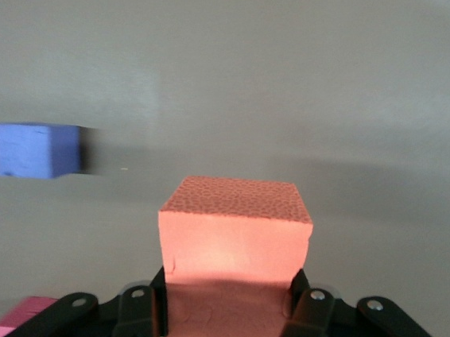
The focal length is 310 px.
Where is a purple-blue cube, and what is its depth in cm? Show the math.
Pixel: (38, 149)
Opposite edges: (38, 125), (38, 178)
Size in pixels = 178 - 125 = 53 px
Real size ≈ 5.9 cm
Depth = focal length · real size / size in pixels = 310 · 5.9 / 53 = 34.5 cm
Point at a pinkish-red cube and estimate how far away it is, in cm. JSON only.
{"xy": [18, 314], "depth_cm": 39.2}
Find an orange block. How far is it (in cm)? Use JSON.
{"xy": [233, 234], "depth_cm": 13.0}
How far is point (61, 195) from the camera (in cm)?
40.3
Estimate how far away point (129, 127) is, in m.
0.390
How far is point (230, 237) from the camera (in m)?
0.131
